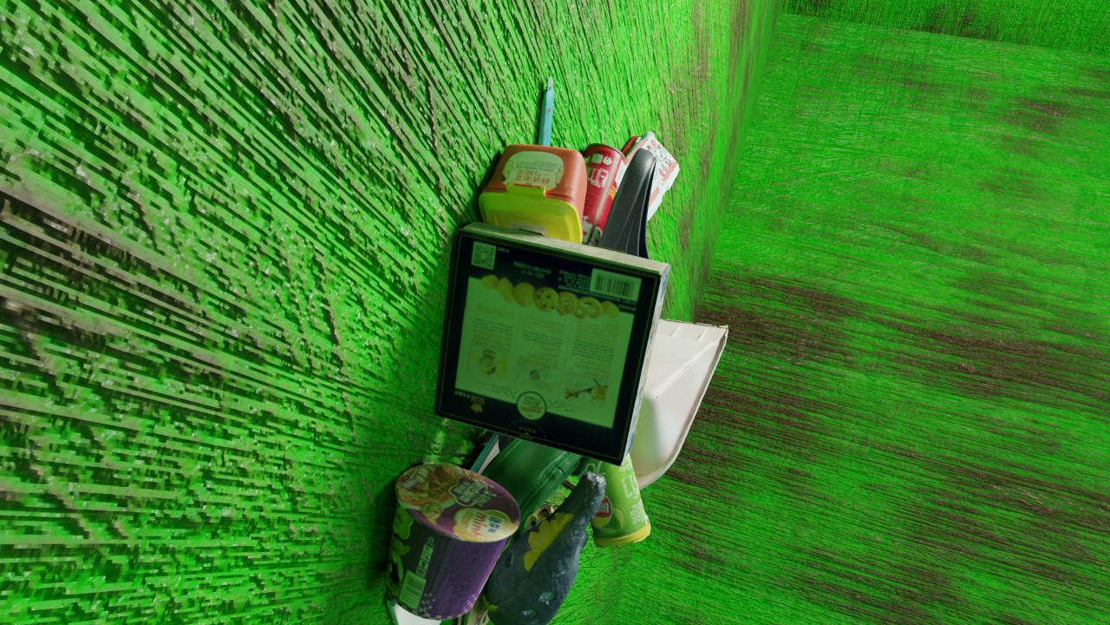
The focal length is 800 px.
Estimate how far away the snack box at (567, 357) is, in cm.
70.1
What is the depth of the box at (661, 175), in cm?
115.2
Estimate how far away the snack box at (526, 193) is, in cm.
72.8
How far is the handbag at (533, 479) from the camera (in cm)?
85.5
